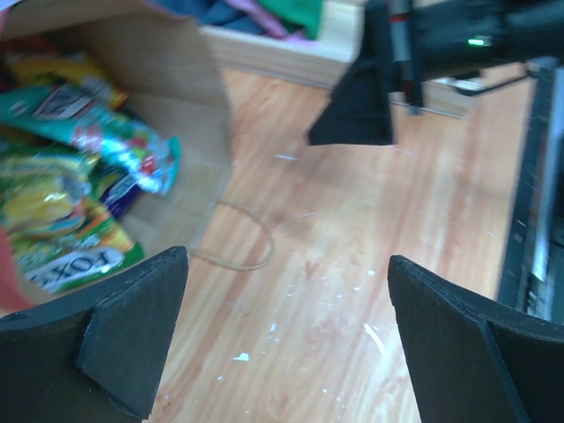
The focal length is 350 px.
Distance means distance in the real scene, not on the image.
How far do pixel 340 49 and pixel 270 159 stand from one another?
9.85 inches

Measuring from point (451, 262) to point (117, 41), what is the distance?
1.502 ft

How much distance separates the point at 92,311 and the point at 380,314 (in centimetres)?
33.6

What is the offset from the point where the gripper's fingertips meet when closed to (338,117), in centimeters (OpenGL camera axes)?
(4.3, 9.8, -13.3)

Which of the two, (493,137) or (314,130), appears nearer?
(314,130)

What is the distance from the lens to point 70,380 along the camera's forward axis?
2.80 inches

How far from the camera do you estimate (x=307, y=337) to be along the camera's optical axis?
35.4cm

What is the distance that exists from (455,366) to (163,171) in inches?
13.57

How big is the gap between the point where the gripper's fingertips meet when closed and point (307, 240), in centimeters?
25.8

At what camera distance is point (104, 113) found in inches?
15.06

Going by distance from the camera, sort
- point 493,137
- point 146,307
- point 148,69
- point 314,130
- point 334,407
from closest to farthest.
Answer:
1. point 146,307
2. point 314,130
3. point 334,407
4. point 148,69
5. point 493,137

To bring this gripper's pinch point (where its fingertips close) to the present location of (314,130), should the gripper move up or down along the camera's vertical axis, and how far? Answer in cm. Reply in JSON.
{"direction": "up", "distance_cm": 9.1}

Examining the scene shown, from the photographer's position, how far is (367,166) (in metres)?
0.46

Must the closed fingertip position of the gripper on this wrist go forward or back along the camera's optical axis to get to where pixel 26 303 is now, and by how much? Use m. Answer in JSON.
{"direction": "forward", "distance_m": 0.086}

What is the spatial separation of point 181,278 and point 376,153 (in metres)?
0.39

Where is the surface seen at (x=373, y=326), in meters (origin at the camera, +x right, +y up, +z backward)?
(0.091, -0.118, -0.363)

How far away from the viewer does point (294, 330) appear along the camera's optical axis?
0.36m

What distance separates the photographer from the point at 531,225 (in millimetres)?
435

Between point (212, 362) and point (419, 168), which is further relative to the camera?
point (419, 168)

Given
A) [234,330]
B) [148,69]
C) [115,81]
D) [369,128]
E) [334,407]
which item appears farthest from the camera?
[115,81]

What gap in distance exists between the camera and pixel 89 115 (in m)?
0.35

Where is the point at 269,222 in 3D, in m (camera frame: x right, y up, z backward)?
(-0.022, -0.009, -0.414)

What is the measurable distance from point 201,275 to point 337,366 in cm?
17.1

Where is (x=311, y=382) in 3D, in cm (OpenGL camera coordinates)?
(2.4, -16.4, -33.5)

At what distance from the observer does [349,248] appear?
404 mm

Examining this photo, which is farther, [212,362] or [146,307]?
[212,362]

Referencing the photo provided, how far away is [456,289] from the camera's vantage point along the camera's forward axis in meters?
0.10
